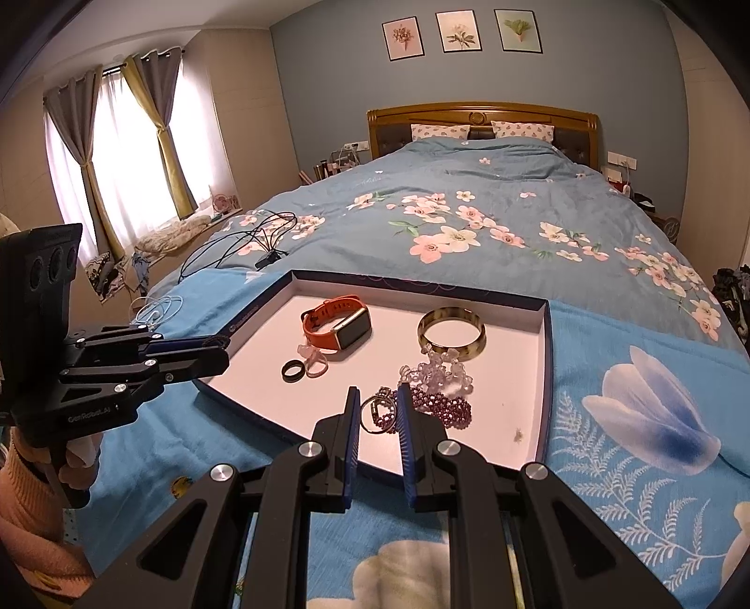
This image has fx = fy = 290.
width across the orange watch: 6 centimetres
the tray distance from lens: 20 centimetres
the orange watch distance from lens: 27 centimetres
